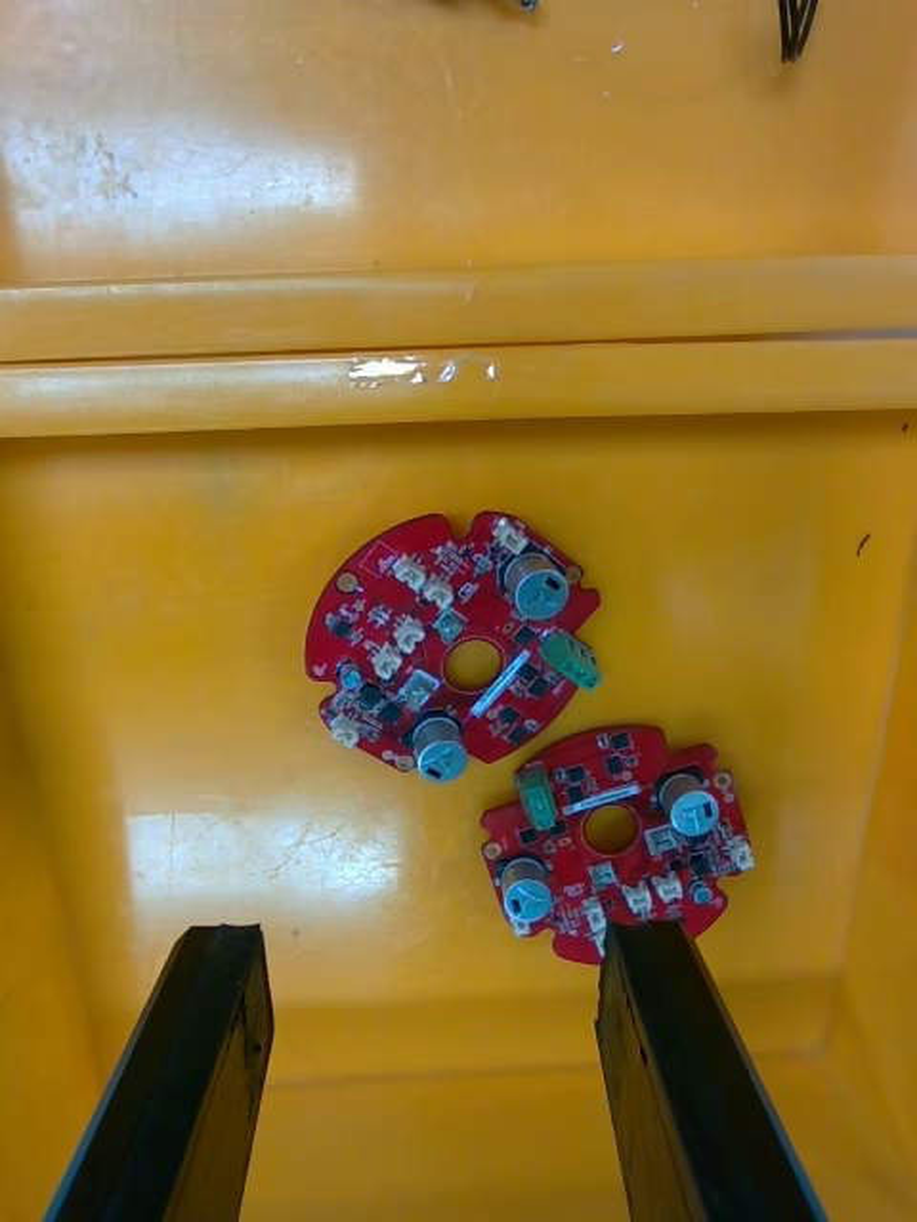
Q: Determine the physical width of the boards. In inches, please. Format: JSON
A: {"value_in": 4}
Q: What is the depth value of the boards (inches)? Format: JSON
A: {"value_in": 9}
